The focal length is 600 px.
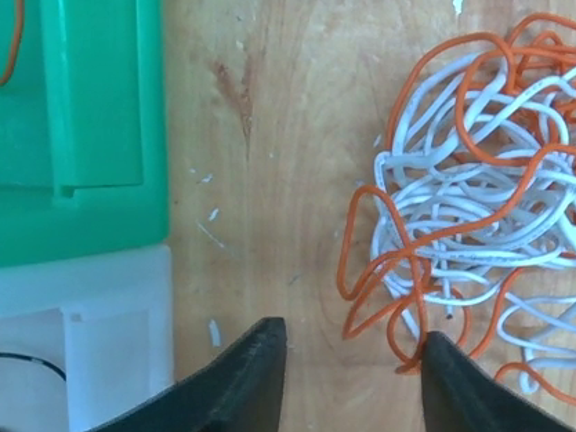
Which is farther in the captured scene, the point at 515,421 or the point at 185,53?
the point at 185,53

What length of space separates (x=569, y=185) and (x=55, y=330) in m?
0.15

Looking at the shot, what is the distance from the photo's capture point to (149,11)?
0.492 ft

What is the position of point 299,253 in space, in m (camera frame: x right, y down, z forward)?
(0.004, 0.012, 0.188)

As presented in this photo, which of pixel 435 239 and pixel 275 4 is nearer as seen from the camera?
pixel 435 239

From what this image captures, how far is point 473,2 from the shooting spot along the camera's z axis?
176mm

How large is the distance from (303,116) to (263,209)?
0.03 metres

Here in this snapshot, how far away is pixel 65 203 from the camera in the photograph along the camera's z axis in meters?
0.14

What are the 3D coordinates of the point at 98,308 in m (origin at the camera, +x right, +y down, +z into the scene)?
(-0.045, 0.022, 0.147)

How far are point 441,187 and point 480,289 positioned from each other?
0.05m

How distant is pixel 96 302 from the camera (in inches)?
5.74

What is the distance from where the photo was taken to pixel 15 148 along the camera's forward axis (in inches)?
7.24

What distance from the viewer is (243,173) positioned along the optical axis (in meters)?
0.19

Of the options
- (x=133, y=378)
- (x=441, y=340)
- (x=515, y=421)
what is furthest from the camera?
(x=133, y=378)

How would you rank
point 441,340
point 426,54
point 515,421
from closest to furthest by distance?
point 515,421, point 441,340, point 426,54

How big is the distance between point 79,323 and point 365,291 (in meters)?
0.08

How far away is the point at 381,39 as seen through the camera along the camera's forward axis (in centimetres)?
17.9

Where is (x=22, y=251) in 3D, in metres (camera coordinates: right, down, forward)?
(-0.055, 0.008, 0.131)

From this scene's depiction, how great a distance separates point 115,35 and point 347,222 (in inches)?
3.24

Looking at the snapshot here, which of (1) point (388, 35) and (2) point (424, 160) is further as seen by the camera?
(1) point (388, 35)

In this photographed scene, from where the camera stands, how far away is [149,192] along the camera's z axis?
0.15 meters

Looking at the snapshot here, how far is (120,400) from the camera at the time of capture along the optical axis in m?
0.15

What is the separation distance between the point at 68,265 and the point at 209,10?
0.282 ft
